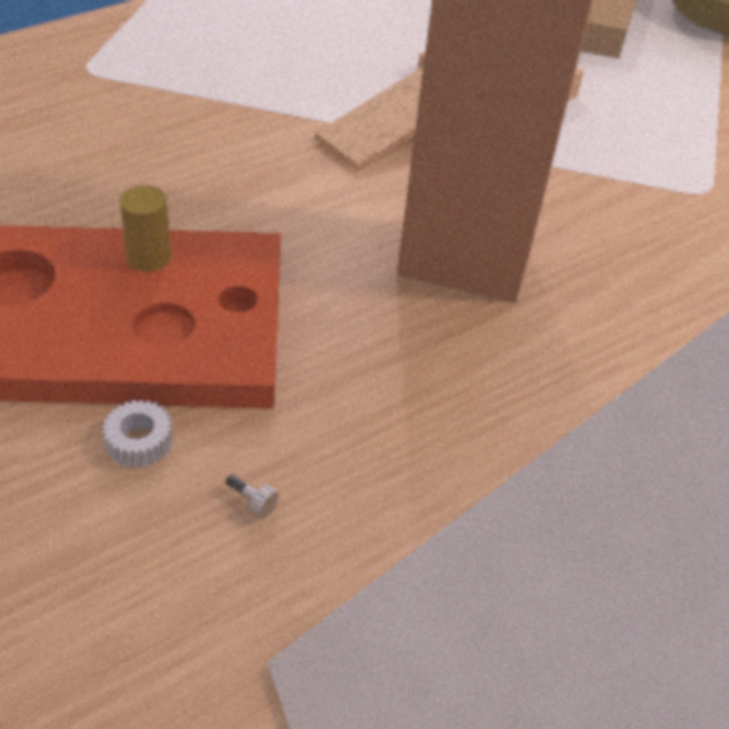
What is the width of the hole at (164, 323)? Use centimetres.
3.2
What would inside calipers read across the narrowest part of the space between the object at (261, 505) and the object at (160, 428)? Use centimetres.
3.5
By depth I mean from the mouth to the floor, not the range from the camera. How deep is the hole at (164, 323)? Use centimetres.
0.7
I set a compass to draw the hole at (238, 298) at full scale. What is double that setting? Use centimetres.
2.1
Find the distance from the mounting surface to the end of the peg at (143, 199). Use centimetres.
3.9
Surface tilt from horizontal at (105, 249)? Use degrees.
0
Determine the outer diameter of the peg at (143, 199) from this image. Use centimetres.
2.4
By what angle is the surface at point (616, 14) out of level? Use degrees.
0
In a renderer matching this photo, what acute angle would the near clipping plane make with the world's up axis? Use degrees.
46
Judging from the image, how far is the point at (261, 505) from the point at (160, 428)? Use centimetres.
6.5
